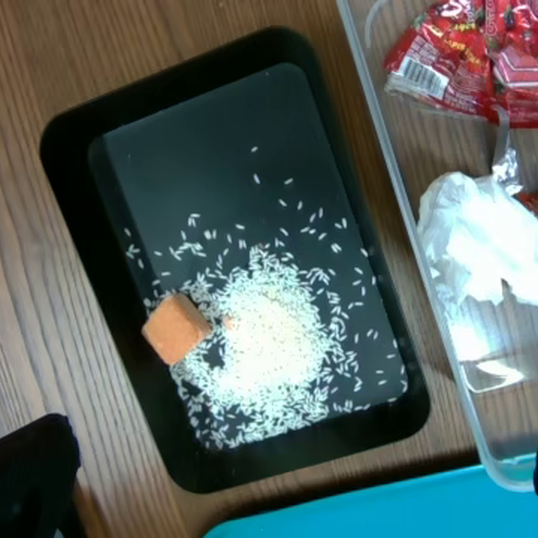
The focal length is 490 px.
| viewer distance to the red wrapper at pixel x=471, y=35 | 29.3 cm. |
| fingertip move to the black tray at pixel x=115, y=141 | Left: 13.5 cm; up: 0.4 cm; forward: 27.3 cm. |
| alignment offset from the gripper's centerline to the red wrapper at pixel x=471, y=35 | Right: 9.9 cm; up: 7.2 cm. |
